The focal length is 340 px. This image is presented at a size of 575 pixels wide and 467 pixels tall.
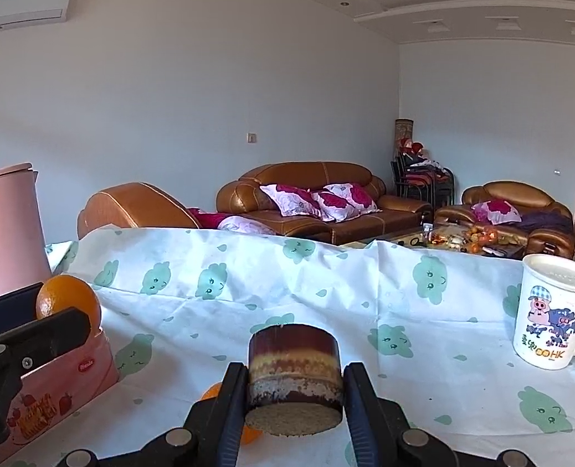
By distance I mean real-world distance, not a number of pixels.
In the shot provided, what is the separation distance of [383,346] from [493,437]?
0.144 meters

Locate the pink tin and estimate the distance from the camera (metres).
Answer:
(68, 390), 0.202 metres

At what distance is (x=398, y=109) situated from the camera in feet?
14.802

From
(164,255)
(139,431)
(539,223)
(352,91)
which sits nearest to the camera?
(139,431)

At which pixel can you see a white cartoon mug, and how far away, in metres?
(558, 310), 0.232 metres

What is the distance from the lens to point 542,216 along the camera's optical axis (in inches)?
107.29

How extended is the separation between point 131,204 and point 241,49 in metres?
2.168

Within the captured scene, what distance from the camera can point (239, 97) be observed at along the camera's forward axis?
2.910 m

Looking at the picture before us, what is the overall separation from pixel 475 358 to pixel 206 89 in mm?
2909

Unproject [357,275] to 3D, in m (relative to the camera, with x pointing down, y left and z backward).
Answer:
(0.051, -0.084, -0.405)

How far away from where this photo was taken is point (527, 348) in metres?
0.264

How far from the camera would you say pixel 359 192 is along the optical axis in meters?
3.290

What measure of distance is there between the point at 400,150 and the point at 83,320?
176.79 inches

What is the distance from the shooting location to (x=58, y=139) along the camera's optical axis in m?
1.968

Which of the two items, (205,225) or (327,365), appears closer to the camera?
(327,365)

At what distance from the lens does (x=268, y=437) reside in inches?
7.77

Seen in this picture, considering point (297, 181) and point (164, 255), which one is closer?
point (164, 255)

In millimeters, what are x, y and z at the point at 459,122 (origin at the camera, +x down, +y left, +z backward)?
(-1539, -2214, -3899)

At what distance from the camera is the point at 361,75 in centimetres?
392.8
